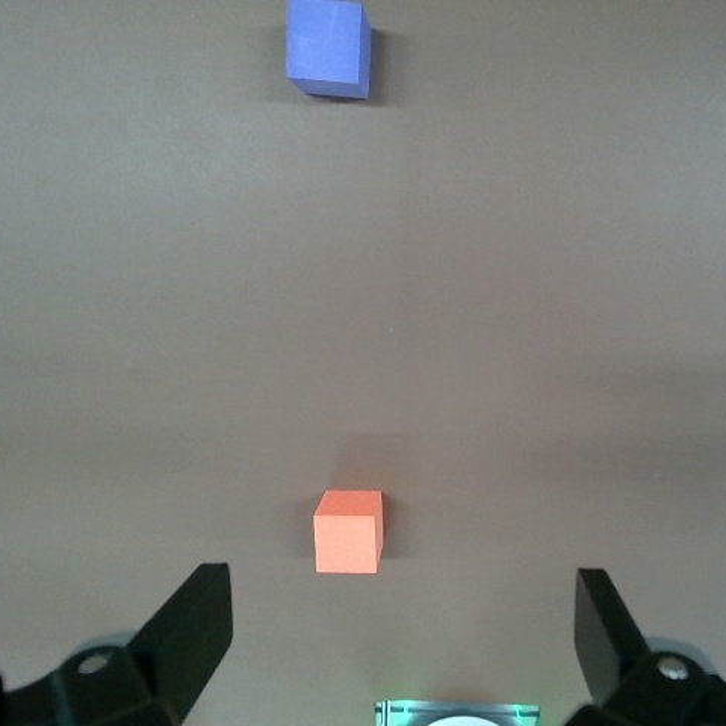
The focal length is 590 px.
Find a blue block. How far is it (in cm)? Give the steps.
Location: (330, 34)
Opposite edges: (286, 47), (369, 50)
Apparent size = √((369 - 286)² + (50 - 47)²) = 83 px
Physical size ≈ 6.7 cm
Depth = focal length · physical size / apparent size = 590 · 6.7 / 83 = 47.6 cm
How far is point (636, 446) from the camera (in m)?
0.614
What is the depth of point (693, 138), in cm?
54.4
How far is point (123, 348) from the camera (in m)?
0.591
